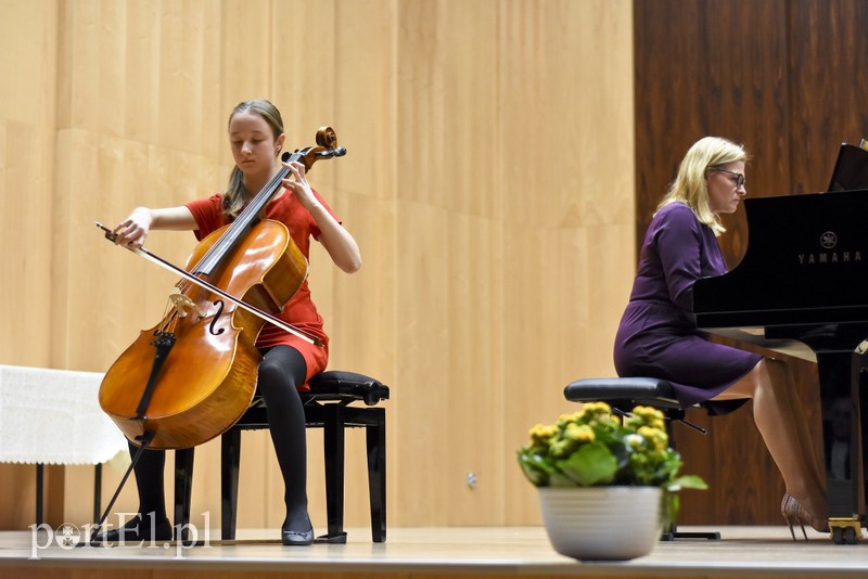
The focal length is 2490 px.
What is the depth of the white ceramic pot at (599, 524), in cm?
422.0
